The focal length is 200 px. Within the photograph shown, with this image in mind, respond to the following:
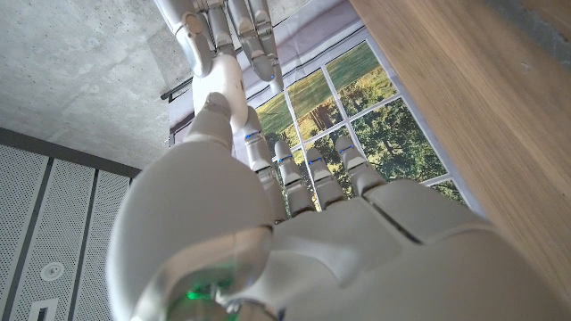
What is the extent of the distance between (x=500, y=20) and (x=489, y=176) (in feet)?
0.66

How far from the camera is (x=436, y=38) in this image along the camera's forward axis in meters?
0.30

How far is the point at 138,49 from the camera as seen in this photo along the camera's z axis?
76.6 centimetres

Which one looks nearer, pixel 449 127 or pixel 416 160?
pixel 449 127

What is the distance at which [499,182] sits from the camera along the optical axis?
28.4cm

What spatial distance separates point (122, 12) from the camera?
26.14 inches

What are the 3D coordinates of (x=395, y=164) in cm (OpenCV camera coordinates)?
(25.0, -0.3, 43.3)

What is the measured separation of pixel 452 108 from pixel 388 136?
0.456 feet

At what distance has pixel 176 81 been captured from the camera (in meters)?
0.91

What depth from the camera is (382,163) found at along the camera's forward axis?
0.45 metres

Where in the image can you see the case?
(220, 78)

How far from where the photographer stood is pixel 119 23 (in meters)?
0.69

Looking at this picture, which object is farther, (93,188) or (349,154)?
(93,188)

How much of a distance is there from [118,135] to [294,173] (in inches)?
52.32

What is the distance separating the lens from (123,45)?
0.74 m

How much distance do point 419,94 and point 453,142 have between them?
0.368ft

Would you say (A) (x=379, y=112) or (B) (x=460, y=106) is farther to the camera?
(A) (x=379, y=112)

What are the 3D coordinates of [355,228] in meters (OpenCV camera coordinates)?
(0.024, 0.018, 0.063)
